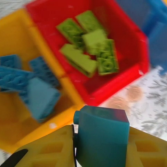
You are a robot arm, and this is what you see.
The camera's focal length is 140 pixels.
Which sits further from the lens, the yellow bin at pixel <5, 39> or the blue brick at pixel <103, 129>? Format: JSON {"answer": "yellow bin"}
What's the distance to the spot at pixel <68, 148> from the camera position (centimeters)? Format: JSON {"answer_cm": 6.4}
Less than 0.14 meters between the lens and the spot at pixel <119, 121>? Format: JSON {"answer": true}
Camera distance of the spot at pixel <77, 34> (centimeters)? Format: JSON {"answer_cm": 25.3}
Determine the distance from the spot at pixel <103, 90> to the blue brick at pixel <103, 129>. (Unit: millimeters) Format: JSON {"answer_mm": 137}
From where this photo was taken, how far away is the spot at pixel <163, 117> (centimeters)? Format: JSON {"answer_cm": 22.8}
